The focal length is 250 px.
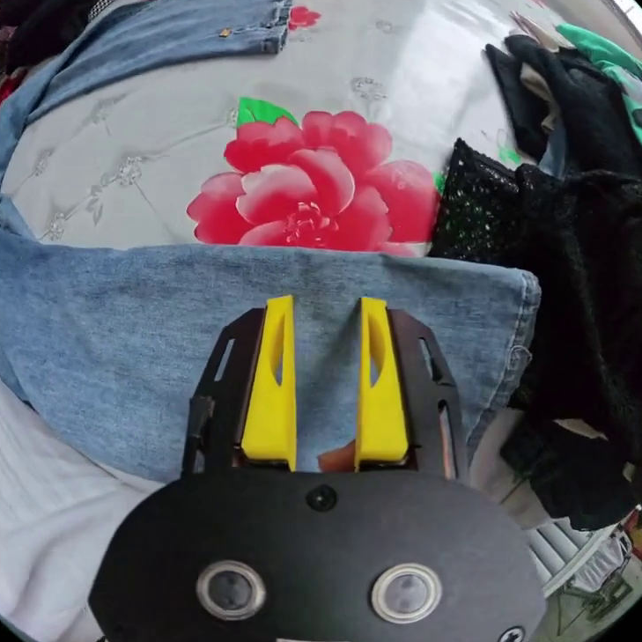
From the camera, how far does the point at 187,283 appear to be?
0.523 feet

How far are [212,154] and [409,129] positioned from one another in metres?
0.176

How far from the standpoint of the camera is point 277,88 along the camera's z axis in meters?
0.162

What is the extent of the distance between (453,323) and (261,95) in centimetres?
25.6

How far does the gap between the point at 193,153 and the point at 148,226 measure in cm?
7.3

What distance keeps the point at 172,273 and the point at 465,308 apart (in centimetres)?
21.8

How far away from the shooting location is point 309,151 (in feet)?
0.562

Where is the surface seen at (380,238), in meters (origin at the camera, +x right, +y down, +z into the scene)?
(0.047, -0.063, 0.182)

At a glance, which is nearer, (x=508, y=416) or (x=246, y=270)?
(x=246, y=270)

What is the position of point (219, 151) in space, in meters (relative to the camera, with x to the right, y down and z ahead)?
(-0.084, -0.139, 0.166)

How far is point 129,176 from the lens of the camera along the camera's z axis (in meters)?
0.161

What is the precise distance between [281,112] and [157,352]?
22.4 centimetres

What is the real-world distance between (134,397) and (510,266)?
1.115ft

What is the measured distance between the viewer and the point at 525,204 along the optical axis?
161 mm

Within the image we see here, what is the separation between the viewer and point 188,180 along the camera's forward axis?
16.7 cm

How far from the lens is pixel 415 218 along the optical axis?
182mm

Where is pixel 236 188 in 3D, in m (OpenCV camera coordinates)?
(-0.066, -0.103, 0.171)

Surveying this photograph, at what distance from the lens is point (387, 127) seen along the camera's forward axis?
0.566ft

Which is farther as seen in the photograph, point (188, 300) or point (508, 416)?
point (508, 416)

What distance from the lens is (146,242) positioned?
170 mm

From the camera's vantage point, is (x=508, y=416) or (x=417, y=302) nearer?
(x=417, y=302)
